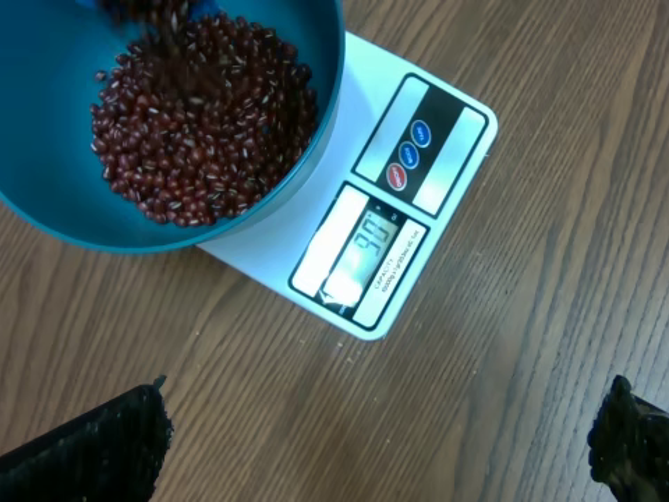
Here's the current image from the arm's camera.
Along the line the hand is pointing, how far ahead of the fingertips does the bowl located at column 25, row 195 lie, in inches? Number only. 4.2
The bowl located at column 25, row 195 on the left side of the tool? Yes
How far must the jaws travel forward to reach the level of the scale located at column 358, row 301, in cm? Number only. 14.5
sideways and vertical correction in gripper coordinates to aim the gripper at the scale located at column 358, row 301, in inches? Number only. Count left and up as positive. +0.7, -2.5
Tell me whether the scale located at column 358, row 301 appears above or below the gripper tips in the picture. Above
